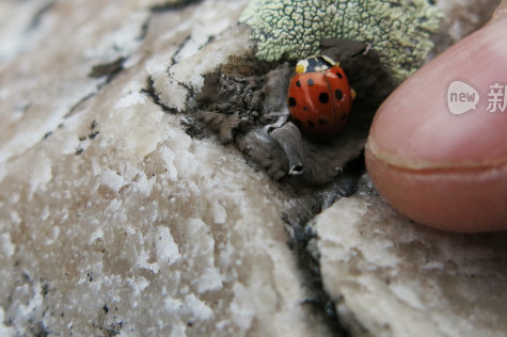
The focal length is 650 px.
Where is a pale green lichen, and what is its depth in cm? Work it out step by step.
Position in the image: (345, 13)
Endpoints: (244, 11), (439, 17)
Apparent span = √((439 − 244)² + (17 − 11)²) = 195 px
Physical span ≈ 1.6 cm
Distance from the camera = focal length × physical span ÷ apparent span = 650 × 1.6 ÷ 195 = 5.3 cm
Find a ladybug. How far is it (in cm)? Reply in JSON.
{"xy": [319, 97], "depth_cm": 4.7}
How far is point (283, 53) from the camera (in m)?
0.05
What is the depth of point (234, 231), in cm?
4.4
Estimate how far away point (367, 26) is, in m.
0.05
